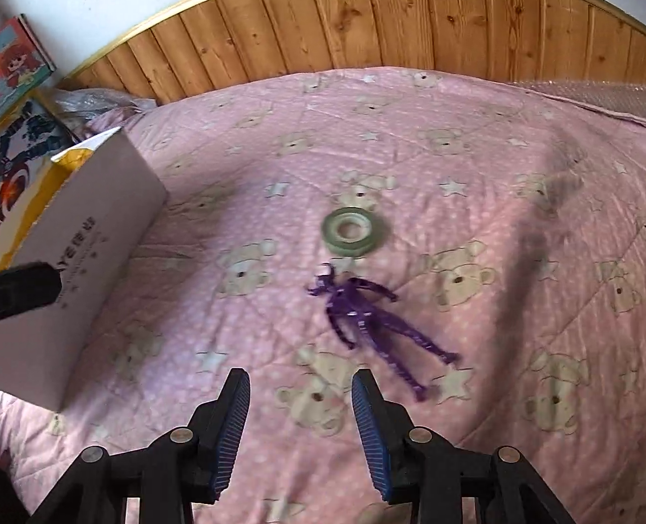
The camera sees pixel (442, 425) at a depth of 15 centimeters.
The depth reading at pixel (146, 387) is 21 centimeters.
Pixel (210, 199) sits 33 centimeters from the camera.
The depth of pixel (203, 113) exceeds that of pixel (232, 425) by 42 centimeters.
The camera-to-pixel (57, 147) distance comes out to 56 centimeters.
